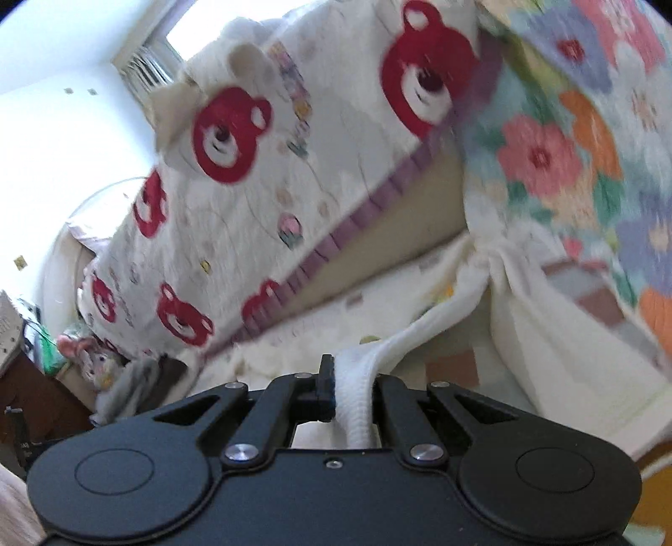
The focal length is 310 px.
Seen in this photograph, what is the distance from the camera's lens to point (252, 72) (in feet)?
1.571

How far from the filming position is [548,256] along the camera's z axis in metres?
0.395

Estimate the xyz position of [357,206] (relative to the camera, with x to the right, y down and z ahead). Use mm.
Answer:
(46, -174, 618)

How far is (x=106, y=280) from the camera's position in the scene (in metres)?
1.020

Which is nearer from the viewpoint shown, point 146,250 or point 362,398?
point 362,398

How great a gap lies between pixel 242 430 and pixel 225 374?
0.820 m

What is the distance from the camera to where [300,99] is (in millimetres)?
537

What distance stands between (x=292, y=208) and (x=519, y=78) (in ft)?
1.770

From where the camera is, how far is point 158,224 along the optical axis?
79.5 cm

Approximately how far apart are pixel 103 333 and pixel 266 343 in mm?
929

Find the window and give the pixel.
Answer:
(147, 67)

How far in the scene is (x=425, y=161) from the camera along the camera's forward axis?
518 millimetres

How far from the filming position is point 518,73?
0.369m

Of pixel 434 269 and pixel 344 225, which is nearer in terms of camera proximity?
pixel 434 269

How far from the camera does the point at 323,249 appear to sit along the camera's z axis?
697mm

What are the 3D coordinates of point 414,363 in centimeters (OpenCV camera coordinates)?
(10.6, 9.4, 40.1)

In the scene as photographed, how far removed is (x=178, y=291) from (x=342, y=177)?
62.3cm

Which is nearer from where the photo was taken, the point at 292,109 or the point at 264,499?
the point at 264,499
